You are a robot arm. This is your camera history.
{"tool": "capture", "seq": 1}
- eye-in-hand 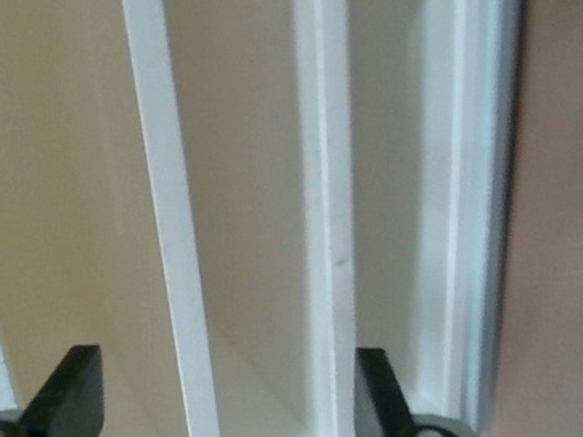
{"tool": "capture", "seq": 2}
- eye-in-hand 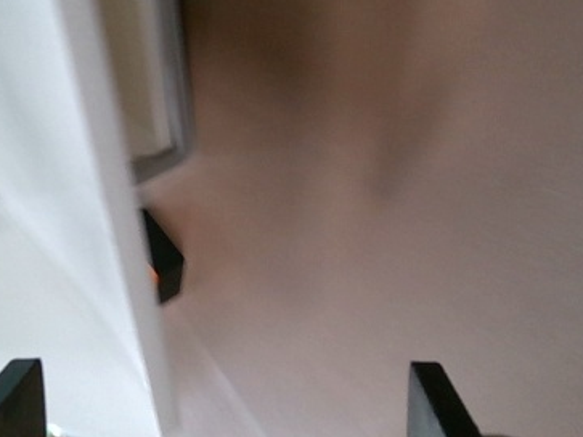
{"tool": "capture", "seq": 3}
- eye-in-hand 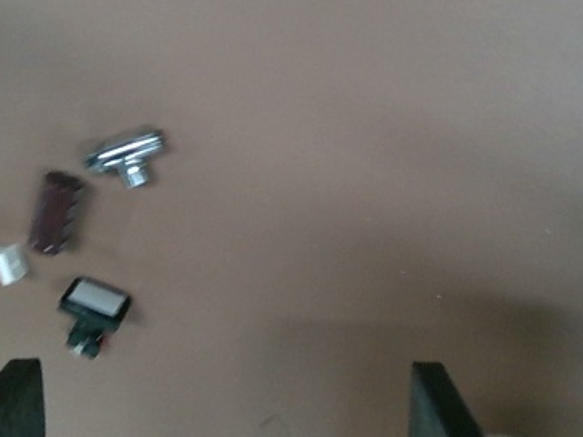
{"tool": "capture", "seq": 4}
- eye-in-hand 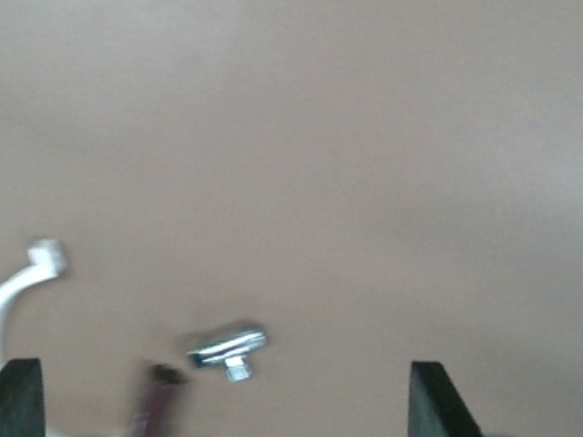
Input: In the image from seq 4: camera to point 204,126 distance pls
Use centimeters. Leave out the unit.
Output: 48.2
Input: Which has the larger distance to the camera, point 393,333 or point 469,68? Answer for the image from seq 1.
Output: point 393,333
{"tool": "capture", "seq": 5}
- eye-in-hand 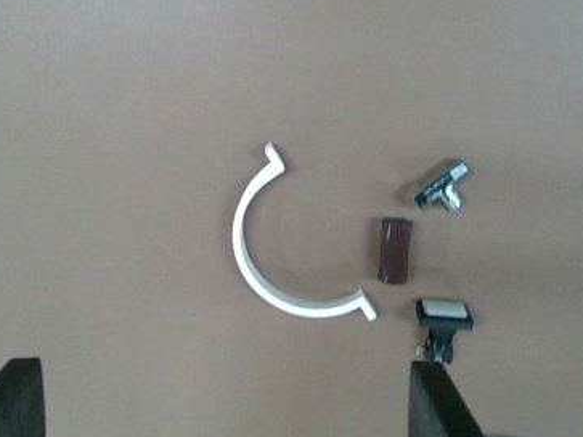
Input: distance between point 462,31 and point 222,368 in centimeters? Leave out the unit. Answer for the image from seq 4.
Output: 32.4
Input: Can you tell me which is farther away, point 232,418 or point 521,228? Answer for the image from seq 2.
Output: point 232,418
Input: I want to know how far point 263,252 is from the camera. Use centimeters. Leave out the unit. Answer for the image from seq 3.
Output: 49.8
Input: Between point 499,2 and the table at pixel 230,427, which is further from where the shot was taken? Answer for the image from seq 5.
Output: table at pixel 230,427
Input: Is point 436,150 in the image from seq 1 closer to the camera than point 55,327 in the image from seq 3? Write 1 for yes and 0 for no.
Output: 1
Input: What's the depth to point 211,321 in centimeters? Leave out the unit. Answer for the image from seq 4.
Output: 51.0
